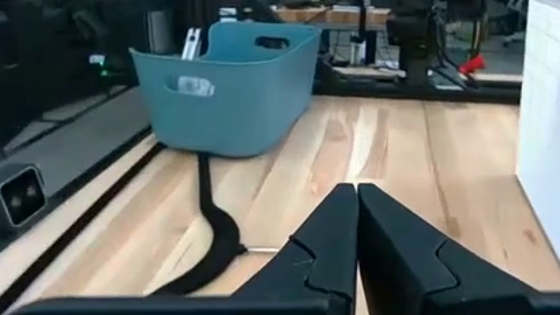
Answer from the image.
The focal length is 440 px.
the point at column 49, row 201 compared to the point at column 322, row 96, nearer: the point at column 49, row 201
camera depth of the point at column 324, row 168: 506 mm
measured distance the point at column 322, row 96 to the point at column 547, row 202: 431 mm
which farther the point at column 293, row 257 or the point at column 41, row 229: the point at column 41, row 229
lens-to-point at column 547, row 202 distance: 369 mm
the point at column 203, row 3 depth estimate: 726 mm
